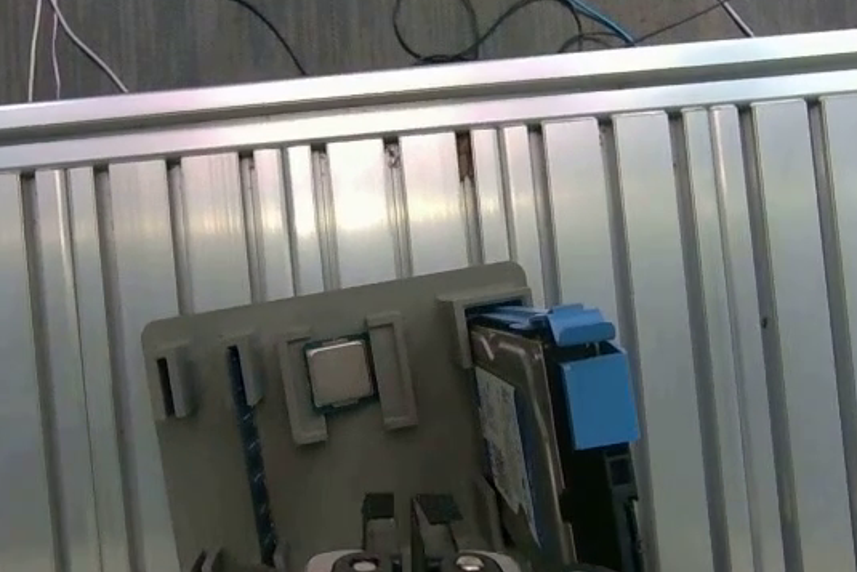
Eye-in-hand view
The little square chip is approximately 3.1 cm in width.
